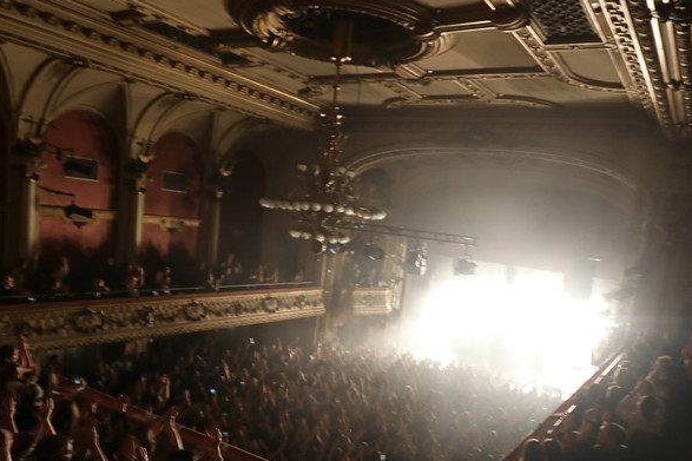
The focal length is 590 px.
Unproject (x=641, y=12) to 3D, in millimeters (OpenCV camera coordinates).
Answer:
(2979, -2155, 6240)

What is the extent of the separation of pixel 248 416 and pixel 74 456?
4.62 meters

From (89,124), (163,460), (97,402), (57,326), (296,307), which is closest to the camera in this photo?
(163,460)

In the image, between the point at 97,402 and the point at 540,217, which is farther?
the point at 540,217

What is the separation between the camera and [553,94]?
11.6 m

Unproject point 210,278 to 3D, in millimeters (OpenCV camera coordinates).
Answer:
(-3416, 1270, 14617)

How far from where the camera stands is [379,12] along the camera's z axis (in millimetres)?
7226

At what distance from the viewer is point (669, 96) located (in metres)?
9.39

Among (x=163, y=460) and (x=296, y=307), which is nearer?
(x=163, y=460)

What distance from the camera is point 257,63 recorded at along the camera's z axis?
448 inches

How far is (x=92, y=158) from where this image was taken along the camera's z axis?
1382 cm

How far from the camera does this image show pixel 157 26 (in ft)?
32.2

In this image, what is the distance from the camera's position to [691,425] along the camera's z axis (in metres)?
8.15

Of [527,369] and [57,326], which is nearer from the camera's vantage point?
[57,326]

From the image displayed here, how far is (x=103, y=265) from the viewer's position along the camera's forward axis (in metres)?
13.1

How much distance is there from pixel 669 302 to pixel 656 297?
0.27 metres

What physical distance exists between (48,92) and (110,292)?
421cm

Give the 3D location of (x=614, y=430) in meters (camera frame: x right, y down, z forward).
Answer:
(2.36, 1.77, 4.99)

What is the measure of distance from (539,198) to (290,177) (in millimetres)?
7224

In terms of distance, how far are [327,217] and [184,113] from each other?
331 inches

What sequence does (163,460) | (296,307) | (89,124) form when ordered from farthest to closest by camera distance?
1. (296,307)
2. (89,124)
3. (163,460)

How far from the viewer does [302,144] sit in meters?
17.3

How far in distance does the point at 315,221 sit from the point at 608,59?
4.85 metres
